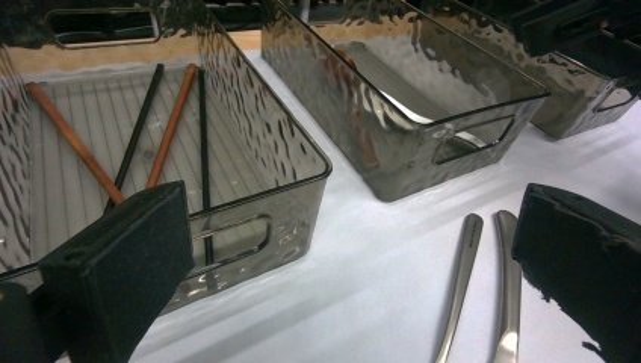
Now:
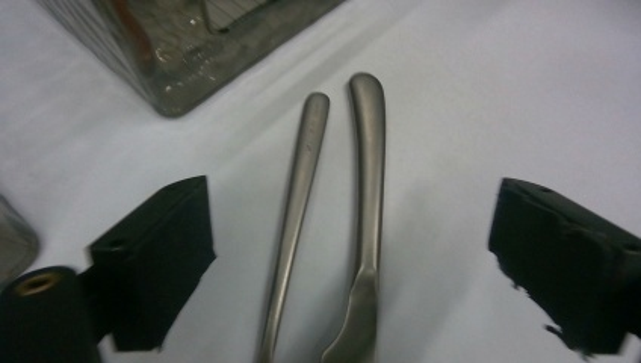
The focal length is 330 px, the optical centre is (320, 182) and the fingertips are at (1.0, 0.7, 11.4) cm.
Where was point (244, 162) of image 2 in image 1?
[426, 241]
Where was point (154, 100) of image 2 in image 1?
[374, 187]
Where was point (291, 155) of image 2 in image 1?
[456, 246]
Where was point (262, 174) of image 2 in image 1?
[437, 252]
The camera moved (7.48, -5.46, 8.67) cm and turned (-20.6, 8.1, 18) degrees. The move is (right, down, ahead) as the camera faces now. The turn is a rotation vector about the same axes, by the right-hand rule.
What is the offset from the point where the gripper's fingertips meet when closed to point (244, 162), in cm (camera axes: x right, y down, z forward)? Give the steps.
Same point in image 1: (426, 241)
Lens distortion: small
Without the rotation = (426, 241) rotated by (20.6, -8.1, -18) degrees = (372, 95)
Parallax in x = 372 - 244 = 128 px
Pixels from centre = 372 - 320 = 52 px
Depth = (focal length · move right - pixels from centre · move ahead) / parallax = (330 · 7.48 - 52 · 8.67) / 128 = (2468.4 - 450.84) / 128 = 2017.56 / 128 = 15.8 cm
Right of the camera = (x - centre x) · depth / focal length = (244 - 320) · 15.8 / 330 = -3.6 cm
Down from the camera = (y - centre y) · depth / focal length = (162 - 182) · 15.8 / 330 = -1.0 cm
From the fingertips = (right, down, depth) - fingertips = (-3.6, -1.0, 15.8) - (1.0, 0.7, 11.4) = (-4.6, -1.7, 4.4) cm
Is that point where the fingertips would close? no
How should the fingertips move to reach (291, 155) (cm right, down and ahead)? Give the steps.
Same point in image 1: (456, 246)
Lens distortion: small
Without the rotation = (456, 246) rotated by (20.6, -8.1, -18) degrees = (400, 91)
Parallax in x = 400 - 291 = 109 px
Pixels from centre = 400 - 320 = 80 px
Depth = (focal length · move right - pixels from centre · move ahead) / parallax = (330 · 7.48 - 80 · 8.67) / 109 = (2468.4 - 693.6) / 109 = 1774.8 / 109 = 16.3 cm
Right of the camera = (x - centre x) · depth / focal length = (291 - 320) · 16.3 / 330 = -1.4 cm
Down from the camera = (y - centre y) · depth / focal length = (155 - 182) · 16.3 / 330 = -1.3 cm
From the fingertips = (right, down, depth) - fingertips = (-1.4, -1.3, 16.3) - (1.0, 0.7, 11.4) = (-2.4, -2.0, 4.9) cm
Is that point where the fingertips would close? no
